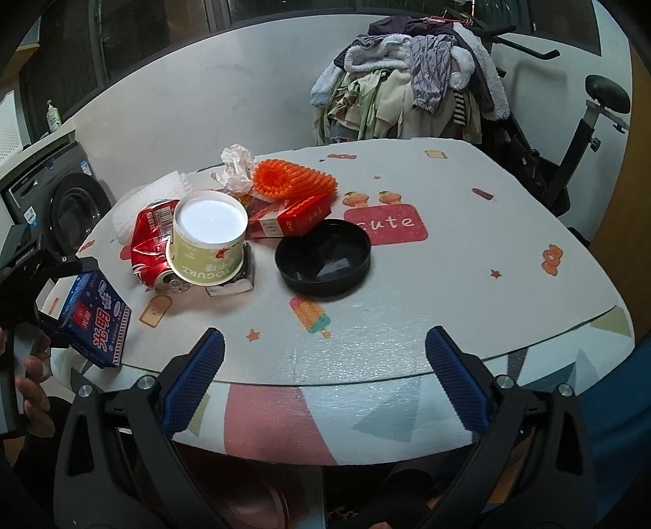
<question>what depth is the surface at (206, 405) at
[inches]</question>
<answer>6.4 inches</answer>
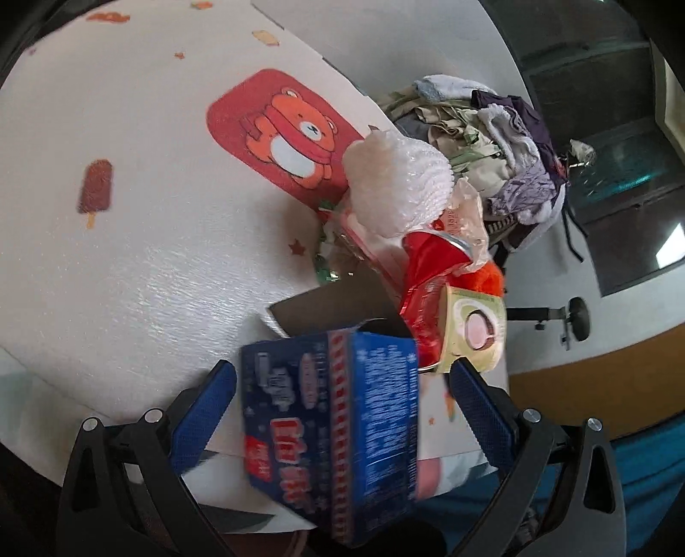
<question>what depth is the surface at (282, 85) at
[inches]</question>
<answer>8.8 inches</answer>
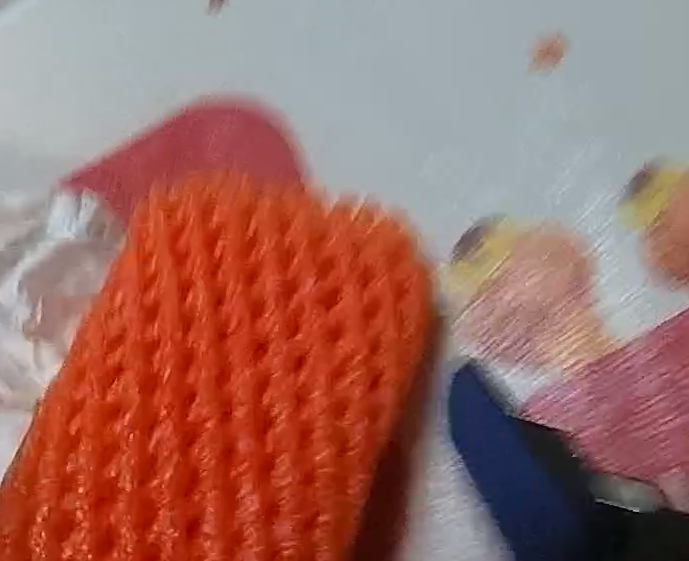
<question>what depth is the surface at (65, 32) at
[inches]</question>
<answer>10.5 inches</answer>
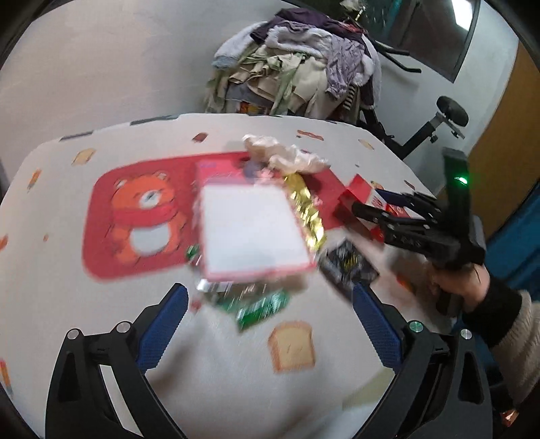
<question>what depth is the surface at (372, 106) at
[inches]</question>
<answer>30.2 inches</answer>
